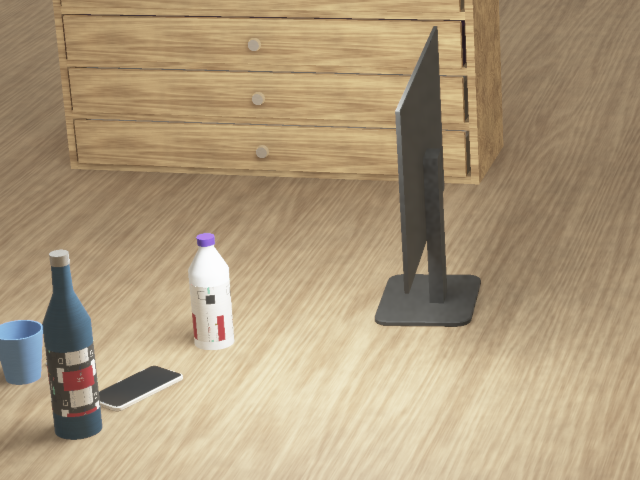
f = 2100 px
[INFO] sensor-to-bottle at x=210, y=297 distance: 11.7 feet
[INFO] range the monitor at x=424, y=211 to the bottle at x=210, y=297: 1.3 feet
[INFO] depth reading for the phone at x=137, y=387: 11.3 feet
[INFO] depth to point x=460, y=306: 12.1 feet
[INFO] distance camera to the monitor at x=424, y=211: 12.0 feet
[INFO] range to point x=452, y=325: 11.9 feet
